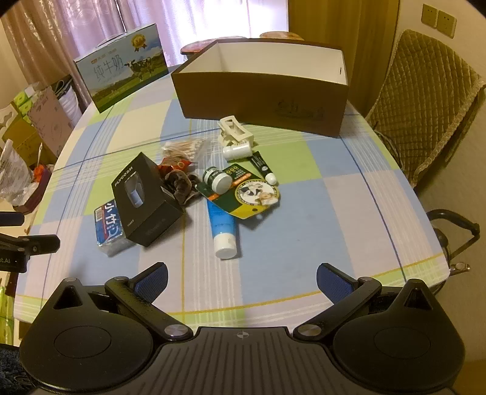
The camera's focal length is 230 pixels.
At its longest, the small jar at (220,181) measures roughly 44 mm.
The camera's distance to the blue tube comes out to 300 mm.
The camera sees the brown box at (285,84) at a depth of 340 mm.
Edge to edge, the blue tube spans 31 mm.
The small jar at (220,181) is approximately 29 mm in width.
